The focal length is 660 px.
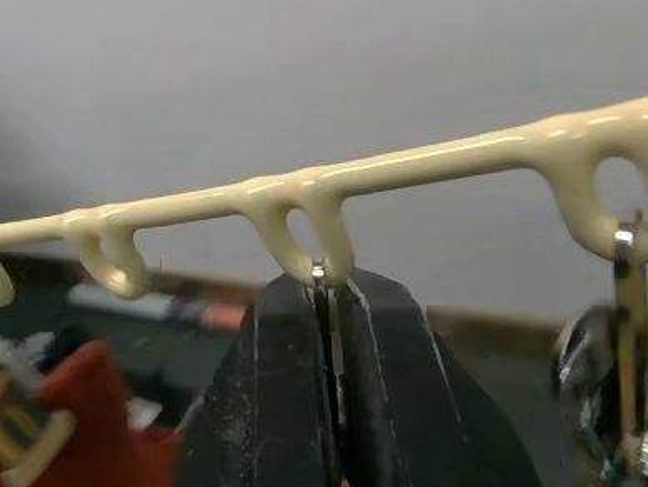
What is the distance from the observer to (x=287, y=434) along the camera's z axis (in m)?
0.063

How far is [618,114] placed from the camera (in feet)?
0.253

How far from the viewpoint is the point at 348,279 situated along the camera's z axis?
89 mm

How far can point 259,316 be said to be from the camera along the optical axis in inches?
3.19

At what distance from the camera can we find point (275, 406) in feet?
0.218

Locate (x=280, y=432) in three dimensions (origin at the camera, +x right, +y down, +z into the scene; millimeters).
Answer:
(-4, 18, 64)

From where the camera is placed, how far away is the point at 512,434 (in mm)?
68

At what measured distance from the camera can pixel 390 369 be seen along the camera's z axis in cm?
7.2

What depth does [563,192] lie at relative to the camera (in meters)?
0.082

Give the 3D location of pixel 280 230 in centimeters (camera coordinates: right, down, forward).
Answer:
(-0.7, -0.2, 9.7)

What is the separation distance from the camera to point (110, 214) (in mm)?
104

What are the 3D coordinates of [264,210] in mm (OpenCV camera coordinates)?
(-9, -5, 96)
